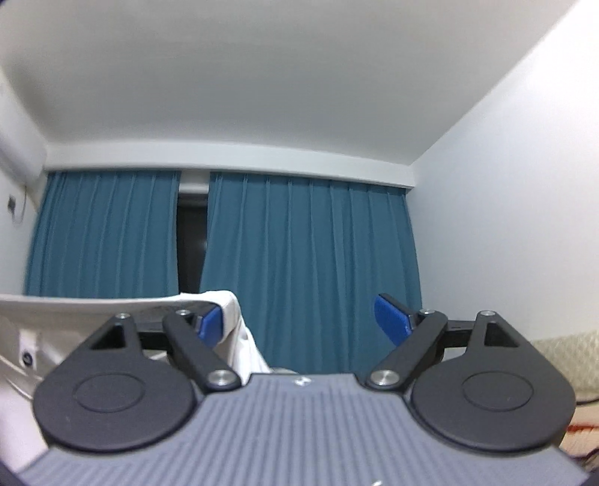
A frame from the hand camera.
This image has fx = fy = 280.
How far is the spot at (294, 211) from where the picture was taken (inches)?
About 85 in from the camera.
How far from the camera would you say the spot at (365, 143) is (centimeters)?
I'd say 209 cm.
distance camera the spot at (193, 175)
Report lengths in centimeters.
Somewhere near 206 cm.
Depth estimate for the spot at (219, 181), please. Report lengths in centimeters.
Somewhere near 207 cm.
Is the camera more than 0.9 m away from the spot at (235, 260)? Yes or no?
Yes
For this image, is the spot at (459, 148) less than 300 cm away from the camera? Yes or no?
Yes
